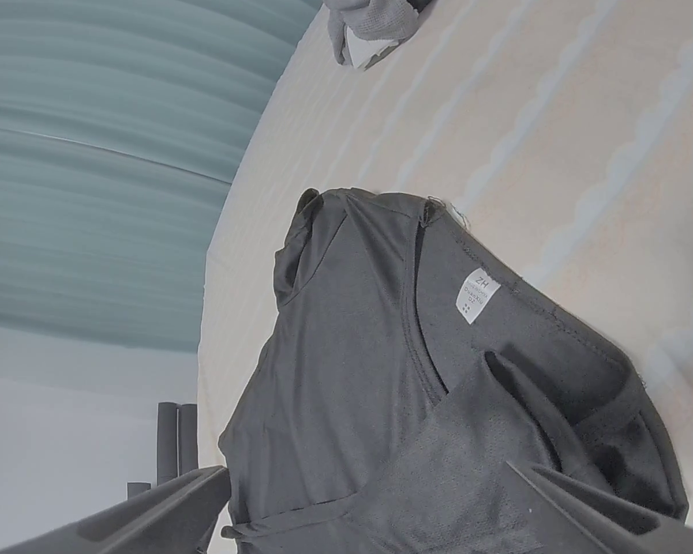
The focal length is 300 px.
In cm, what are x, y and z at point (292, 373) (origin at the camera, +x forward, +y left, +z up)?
(33.8, 6.5, -11.3)

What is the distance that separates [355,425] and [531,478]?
0.187 metres

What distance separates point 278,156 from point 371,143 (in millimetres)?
417

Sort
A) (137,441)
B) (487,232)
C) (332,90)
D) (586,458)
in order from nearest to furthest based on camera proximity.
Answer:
(586,458)
(487,232)
(332,90)
(137,441)

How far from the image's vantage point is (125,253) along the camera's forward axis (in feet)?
5.509

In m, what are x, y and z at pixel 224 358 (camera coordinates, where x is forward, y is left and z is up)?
(0.680, 0.298, -0.191)

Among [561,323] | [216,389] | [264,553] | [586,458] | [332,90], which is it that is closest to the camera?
[586,458]

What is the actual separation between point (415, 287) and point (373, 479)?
0.147 m

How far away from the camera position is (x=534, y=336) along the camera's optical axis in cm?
13.4

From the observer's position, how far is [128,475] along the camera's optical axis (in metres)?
1.551

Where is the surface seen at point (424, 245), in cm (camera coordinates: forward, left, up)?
(21.9, -5.8, 2.4)

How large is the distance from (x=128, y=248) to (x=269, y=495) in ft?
6.258

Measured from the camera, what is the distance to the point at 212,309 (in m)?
0.989

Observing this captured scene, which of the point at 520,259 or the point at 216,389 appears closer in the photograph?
the point at 520,259

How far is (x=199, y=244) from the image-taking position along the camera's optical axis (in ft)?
5.948

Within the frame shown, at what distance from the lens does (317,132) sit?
48.6 cm

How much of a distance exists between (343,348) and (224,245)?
3.032 feet

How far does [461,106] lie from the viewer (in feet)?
0.728

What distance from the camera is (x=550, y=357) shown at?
4.88 inches

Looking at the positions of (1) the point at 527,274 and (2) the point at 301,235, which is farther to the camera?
(2) the point at 301,235

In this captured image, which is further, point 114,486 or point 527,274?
point 114,486

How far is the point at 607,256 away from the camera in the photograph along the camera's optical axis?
0.115 m

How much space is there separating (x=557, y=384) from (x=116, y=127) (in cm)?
182.7
